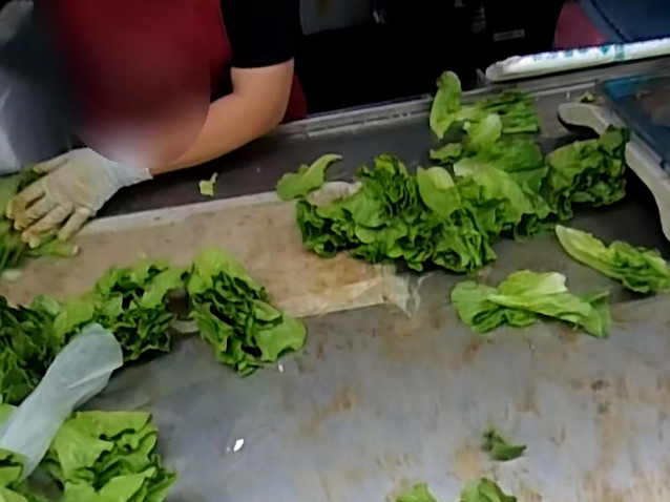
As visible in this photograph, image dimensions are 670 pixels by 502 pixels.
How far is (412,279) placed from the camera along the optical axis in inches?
28.64

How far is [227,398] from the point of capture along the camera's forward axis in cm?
62.5

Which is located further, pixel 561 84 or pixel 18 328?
pixel 561 84

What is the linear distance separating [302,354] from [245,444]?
116mm

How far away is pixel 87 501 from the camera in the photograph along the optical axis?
1.537 ft

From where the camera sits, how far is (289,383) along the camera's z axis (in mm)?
630

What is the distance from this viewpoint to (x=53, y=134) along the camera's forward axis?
0.995m

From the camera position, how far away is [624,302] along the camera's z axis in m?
0.668

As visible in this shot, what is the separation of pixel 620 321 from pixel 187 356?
47.0 cm

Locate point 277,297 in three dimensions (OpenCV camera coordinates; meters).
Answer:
(-0.068, 0.056, 0.726)

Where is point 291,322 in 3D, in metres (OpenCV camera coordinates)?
(-0.049, 0.082, 0.690)

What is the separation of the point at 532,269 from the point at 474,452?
0.262 m

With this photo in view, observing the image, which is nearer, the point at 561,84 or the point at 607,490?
the point at 607,490

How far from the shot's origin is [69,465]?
535 millimetres

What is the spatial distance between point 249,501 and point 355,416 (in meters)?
0.127

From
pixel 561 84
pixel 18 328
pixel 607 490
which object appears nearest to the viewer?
pixel 607 490

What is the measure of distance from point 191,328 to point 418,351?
0.260 m

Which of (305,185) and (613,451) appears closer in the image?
(613,451)

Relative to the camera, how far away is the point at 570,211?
0.770 m

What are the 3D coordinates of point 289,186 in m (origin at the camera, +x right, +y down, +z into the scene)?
(-0.067, -0.094, 0.890)

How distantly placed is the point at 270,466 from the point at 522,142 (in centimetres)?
56.0

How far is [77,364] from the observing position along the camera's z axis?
0.577 m

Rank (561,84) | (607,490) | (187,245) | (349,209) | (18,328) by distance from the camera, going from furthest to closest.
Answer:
1. (561,84)
2. (187,245)
3. (349,209)
4. (18,328)
5. (607,490)
